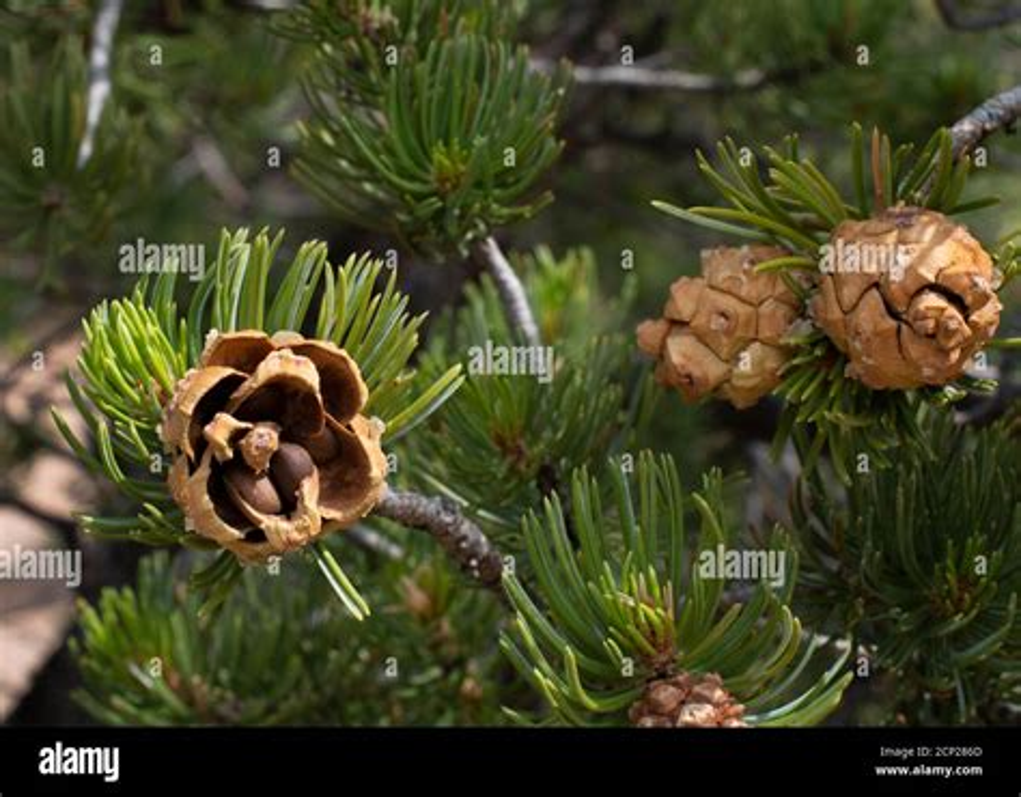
I wonder if the point at <309, 686> is further away from the camera than the point at <817, 205>. Write 1 for yes and 0 for no.
1
how far away is the point at <595, 634> from the camera in this shot
Use mm.
522
I'm wondering how far the point at <817, 205> is from the pinon seed near <289, 468>. Use mm.
138
Camera-to-pinon seed near <289, 468> range, in mm?
505
